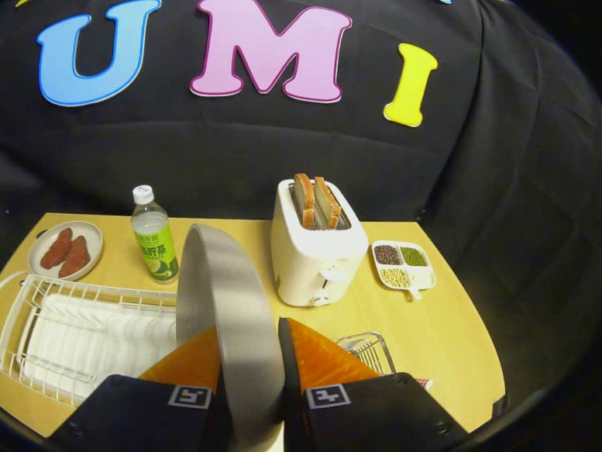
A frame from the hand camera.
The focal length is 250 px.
From the camera's viewpoint, the farther of the surface at (x=188, y=112) and the drink bottle seen at (x=155, y=237) is the surface at (x=188, y=112).
Comparing the white toaster seen at (x=314, y=253) with the wooden table seen at (x=450, y=342), the object at greater depth is the wooden table.
The z-distance from the camera to the surface at (x=188, y=370) is 3 inches.
The direct distance between the wooden table seen at (x=450, y=342) and the drink bottle seen at (x=155, y=237) works out to 23 inches.
